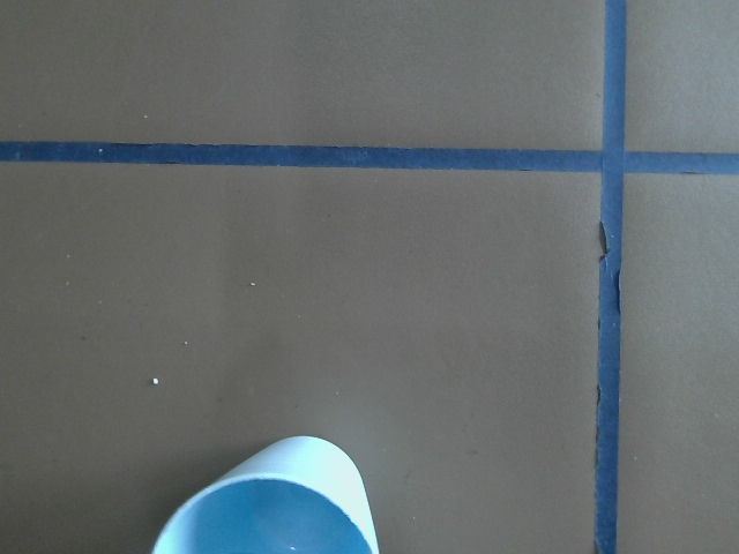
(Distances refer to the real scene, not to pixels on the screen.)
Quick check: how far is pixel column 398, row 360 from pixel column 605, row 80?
~16.4 cm
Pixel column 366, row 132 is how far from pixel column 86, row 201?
~13.9 cm
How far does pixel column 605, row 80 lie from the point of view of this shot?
~25.0 cm
